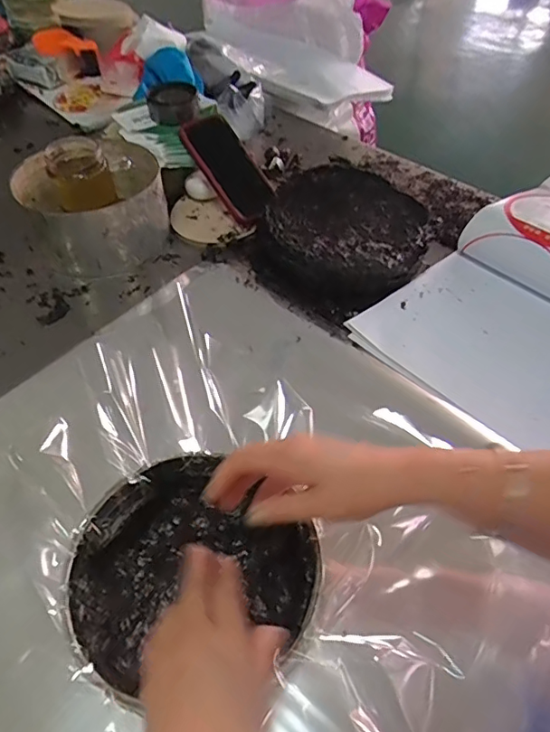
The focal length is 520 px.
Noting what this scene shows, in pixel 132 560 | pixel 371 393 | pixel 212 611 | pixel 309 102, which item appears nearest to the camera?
pixel 212 611

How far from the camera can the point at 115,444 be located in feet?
1.441

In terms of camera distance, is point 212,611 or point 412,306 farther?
point 412,306

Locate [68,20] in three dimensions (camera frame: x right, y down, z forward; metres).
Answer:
(-0.467, -0.782, 1.179)

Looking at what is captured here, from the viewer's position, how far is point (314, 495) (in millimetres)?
320

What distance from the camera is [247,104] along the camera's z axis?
3.079 feet

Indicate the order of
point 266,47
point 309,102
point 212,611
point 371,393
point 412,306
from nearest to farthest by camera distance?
point 212,611
point 371,393
point 412,306
point 309,102
point 266,47

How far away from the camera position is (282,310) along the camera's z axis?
61.9 centimetres

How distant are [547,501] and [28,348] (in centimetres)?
55.9

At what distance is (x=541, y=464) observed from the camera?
1.027 feet

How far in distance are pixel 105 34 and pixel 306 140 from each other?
598mm

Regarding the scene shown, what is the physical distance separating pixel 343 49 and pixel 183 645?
4.412 ft

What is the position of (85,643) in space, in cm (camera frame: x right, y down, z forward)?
(-13.0, 19.1, 35.9)

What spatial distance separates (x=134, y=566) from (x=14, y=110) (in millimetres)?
1024

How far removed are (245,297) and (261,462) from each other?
1.096 ft

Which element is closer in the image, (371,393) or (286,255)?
(371,393)

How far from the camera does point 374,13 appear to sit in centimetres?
119.5

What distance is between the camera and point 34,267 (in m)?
0.709

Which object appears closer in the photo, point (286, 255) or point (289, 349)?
point (289, 349)

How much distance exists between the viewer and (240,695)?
11.23 inches

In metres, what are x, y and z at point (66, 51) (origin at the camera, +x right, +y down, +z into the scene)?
(-0.443, -0.667, 1.107)

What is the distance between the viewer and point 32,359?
0.609m

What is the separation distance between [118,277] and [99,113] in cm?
48.6
